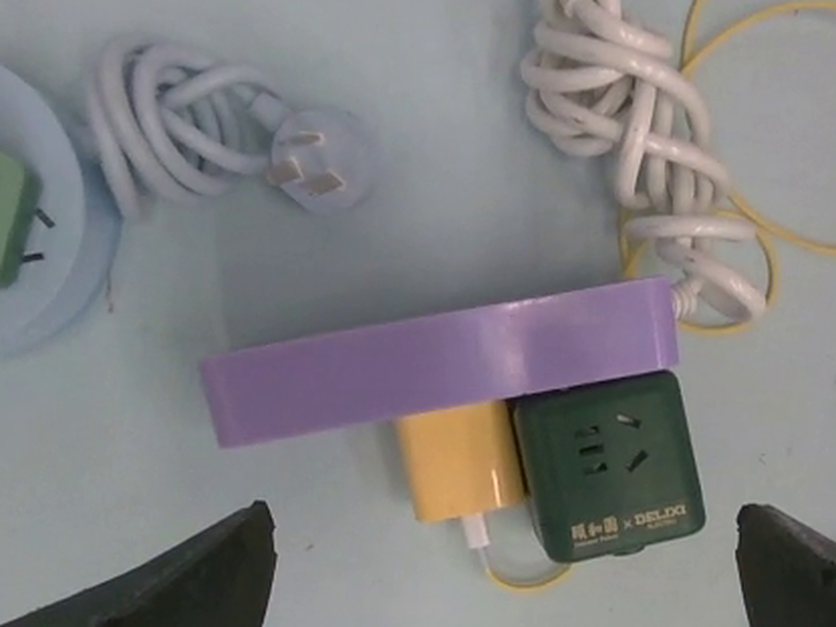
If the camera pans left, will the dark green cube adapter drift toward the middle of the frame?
no

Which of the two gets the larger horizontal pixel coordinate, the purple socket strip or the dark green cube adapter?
the dark green cube adapter

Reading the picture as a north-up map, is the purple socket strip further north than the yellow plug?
yes

